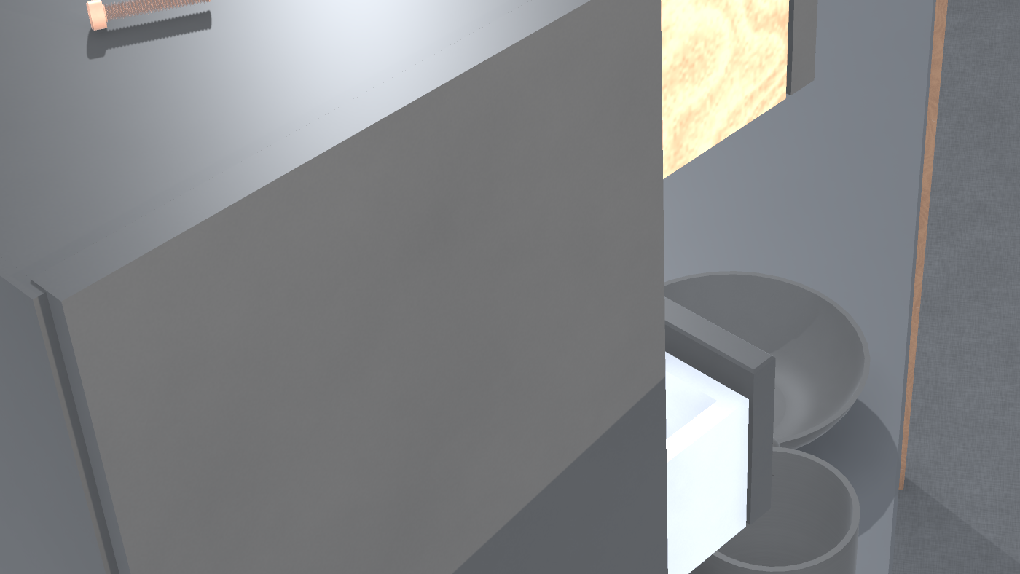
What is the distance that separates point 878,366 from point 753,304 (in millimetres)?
78

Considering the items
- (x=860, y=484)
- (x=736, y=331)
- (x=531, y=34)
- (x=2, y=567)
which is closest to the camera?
(x=531, y=34)

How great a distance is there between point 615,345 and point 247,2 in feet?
0.50

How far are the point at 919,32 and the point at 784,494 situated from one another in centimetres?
55.3

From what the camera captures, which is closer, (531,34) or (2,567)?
(531,34)

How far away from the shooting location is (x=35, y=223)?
450 mm

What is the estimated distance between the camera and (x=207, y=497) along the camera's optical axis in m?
0.49

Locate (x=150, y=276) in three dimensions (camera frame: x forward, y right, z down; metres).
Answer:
(0.442, -0.081, -0.002)

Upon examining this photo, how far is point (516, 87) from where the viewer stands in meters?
0.51

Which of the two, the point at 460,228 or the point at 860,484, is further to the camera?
the point at 860,484

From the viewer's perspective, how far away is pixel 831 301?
1.09 meters

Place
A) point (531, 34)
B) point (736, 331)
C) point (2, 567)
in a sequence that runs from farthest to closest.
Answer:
point (736, 331) > point (2, 567) > point (531, 34)

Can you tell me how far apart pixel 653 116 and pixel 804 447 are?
0.54 metres

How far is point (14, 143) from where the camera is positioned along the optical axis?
18.80 inches

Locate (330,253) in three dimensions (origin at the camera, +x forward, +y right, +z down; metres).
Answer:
(0.482, -0.044, -0.008)

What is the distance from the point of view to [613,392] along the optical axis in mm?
601

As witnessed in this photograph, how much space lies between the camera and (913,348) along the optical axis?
1.82 metres

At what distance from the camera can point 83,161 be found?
0.47 meters

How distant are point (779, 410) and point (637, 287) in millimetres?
510

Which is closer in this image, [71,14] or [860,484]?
[71,14]

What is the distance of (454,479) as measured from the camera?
56.1cm

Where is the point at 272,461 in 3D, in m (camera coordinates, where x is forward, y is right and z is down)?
(0.500, -0.060, 0.044)

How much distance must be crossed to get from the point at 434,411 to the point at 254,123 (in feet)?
0.34
